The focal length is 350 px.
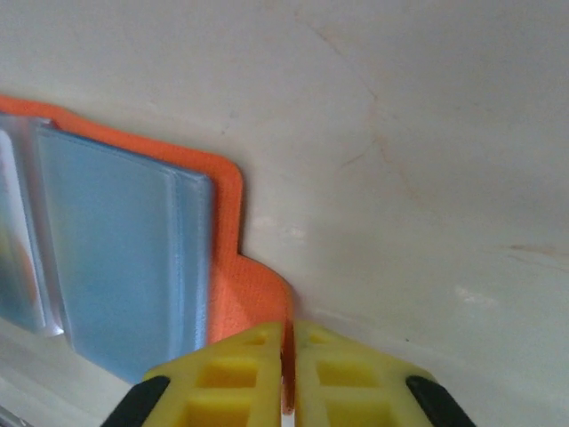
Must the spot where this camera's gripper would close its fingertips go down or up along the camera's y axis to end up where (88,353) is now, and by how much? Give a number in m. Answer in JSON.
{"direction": "down", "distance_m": 0.024}

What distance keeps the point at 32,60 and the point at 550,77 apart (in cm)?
14.0

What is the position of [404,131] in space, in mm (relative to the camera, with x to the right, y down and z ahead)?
(27, -18, 77)

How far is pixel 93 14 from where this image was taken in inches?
3.78

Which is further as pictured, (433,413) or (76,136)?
(76,136)

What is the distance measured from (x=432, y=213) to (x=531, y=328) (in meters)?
0.036

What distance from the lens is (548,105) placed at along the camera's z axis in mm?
66

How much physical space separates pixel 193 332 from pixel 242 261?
0.031 metres

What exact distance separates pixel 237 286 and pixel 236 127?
0.046 metres

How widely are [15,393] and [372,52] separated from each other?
281 mm

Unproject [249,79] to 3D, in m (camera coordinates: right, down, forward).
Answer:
(-0.008, -0.033, 0.086)

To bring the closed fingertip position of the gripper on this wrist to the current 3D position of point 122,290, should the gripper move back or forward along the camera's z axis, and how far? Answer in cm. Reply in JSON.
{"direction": "forward", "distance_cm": 2.5}

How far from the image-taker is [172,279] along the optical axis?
0.107m

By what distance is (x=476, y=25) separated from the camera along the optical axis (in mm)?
65

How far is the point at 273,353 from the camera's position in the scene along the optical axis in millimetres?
73

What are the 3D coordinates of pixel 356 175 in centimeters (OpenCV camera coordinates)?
(1.8, -0.9, 8.5)

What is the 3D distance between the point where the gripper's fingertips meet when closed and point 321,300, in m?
0.015

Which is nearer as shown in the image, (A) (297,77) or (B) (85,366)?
(A) (297,77)

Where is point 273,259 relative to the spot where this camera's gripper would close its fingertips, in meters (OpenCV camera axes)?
(-0.004, -0.020, 0.009)

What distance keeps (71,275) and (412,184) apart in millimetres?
122

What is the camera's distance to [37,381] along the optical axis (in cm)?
20.1

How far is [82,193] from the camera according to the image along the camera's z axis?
11.1cm

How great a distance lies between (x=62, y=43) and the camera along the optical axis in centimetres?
10.4

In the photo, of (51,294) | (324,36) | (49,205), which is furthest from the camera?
(51,294)

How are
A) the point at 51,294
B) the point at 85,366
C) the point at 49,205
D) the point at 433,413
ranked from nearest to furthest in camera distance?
the point at 433,413, the point at 49,205, the point at 51,294, the point at 85,366

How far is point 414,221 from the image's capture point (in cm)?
8.3

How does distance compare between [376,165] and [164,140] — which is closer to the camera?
[376,165]
